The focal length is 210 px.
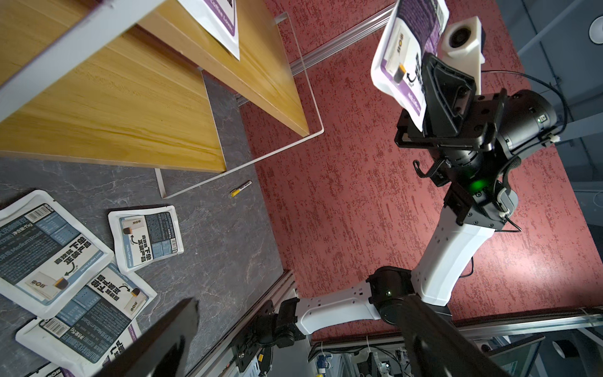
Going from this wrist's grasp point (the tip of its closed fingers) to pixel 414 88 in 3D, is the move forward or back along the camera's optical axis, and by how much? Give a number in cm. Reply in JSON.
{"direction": "forward", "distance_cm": 8.9}

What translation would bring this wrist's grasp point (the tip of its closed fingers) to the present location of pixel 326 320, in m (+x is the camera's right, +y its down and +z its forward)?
(0.060, 0.226, 0.373)

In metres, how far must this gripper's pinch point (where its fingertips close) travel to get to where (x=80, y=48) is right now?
0.150

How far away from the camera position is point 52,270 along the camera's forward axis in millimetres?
267

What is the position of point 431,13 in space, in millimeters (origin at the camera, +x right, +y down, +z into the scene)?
(117, -145, 188)

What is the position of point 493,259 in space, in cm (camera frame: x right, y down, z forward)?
(62.2, 21.8, 67.6)

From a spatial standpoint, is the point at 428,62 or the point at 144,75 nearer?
the point at 428,62

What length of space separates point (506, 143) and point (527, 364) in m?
0.686

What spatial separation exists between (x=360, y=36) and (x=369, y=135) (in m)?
0.344

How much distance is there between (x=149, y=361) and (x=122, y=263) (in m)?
0.367

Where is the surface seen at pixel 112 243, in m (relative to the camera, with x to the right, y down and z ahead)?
(-0.301, 0.085, 0.342)

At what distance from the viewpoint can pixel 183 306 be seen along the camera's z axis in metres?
0.086

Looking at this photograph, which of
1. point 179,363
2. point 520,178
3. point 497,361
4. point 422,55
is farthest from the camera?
point 520,178

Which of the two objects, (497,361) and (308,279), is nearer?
(497,361)

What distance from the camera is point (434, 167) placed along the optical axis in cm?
28.8

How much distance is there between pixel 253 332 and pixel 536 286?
85.0 cm

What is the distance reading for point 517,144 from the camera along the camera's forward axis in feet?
0.881

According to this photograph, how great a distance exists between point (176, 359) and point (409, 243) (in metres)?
0.809

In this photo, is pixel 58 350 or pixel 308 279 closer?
pixel 58 350

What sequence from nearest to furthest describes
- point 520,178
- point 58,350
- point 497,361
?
1. point 58,350
2. point 497,361
3. point 520,178

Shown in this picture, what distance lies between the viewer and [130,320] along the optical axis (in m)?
0.316

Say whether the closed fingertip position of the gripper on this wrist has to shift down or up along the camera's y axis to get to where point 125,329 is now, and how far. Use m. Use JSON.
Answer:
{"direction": "down", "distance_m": 0.150}

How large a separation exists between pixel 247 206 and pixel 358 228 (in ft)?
1.374

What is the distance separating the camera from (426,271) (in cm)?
39.3

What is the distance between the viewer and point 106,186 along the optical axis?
14.06 inches

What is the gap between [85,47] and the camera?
98mm

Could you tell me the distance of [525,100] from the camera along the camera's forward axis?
262 mm
